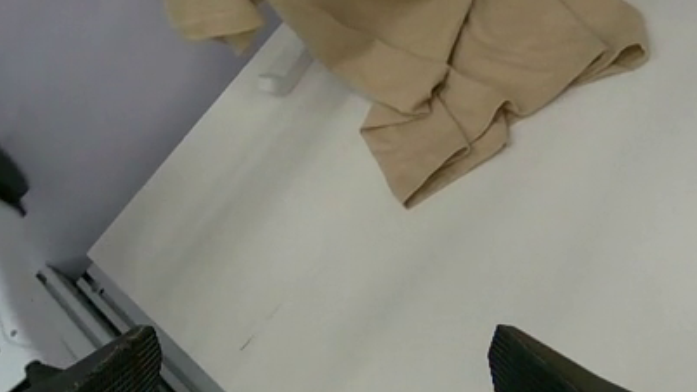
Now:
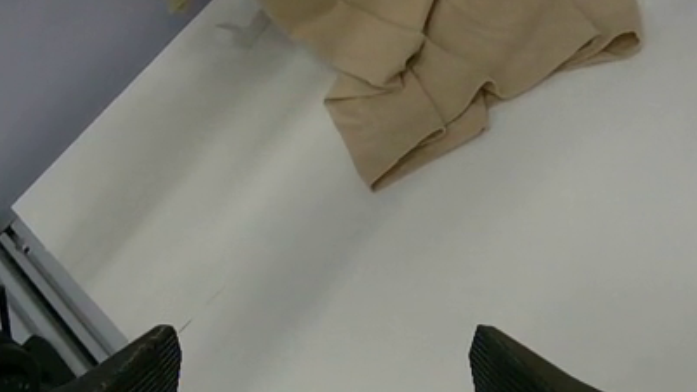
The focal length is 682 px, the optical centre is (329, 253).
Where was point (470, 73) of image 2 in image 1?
[490, 95]
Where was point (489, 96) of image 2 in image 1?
[509, 114]
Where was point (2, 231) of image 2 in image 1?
[79, 277]
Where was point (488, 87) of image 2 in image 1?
[507, 106]
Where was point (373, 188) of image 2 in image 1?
[406, 205]
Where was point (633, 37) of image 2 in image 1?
[639, 48]
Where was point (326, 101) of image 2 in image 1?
[362, 130]
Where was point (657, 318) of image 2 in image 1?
[677, 299]
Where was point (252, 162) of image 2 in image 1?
[298, 192]
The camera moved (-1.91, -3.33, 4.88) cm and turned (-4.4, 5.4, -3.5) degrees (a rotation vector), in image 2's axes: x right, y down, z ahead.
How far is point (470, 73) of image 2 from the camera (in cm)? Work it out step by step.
Match in image 1: (490, 95)
Lens distortion: small
With the camera's turn undone = (490, 95) rotated by (4.4, -5.4, 3.5) degrees = (437, 50)
Shift in x = 437 - 470 = -33 px
Pixels from centre = 437 - 329 = 108 px
Depth = (focal length * move right - pixels from centre * move ahead) / shift = (682 * (-1.91) - 108 * 4.88) / (-33) = (-1302.62 - 527.04) / (-33) = -1829.66 / (-33) = 55.4 cm
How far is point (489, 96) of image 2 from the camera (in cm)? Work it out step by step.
Match in image 1: (509, 114)
Lens distortion: small
With the camera's turn undone = (509, 114) rotated by (4.4, -5.4, 3.5) degrees = (454, 71)
Shift in x = 454 - 489 = -35 px
Pixels from centre = 454 - 329 = 125 px
Depth = (focal length * move right - pixels from centre * move ahead) / shift = (682 * (-1.91) - 125 * 4.88) / (-35) = (-1302.62 - 610) / (-35) = -1912.62 / (-35) = 54.6 cm
